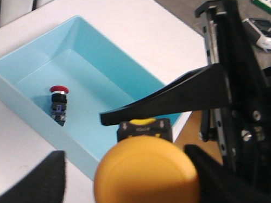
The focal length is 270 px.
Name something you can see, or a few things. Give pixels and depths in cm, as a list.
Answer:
- yellow cap (145,183): 9.1 cm

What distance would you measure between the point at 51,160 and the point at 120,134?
4.5cm

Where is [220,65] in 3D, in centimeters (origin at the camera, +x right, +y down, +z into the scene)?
(4.8, -2.0, 15.0)

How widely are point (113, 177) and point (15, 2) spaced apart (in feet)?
1.98

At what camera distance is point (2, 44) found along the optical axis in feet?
1.92

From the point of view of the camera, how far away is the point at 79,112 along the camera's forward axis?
1.870 ft

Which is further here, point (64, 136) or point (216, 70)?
point (64, 136)

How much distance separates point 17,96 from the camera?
45.2 centimetres

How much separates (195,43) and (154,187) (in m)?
0.81

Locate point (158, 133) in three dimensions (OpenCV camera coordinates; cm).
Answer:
(1.2, 1.6, 13.6)

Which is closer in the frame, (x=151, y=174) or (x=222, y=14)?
(x=151, y=174)

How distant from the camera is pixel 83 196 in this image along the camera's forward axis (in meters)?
0.49

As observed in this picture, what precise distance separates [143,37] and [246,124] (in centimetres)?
65.1

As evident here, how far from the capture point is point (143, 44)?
75.9cm

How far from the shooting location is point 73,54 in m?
0.64

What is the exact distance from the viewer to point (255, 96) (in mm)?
150

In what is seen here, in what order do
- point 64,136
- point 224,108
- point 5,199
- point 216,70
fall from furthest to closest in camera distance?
1. point 64,136
2. point 224,108
3. point 216,70
4. point 5,199

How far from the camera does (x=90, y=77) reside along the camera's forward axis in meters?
0.63
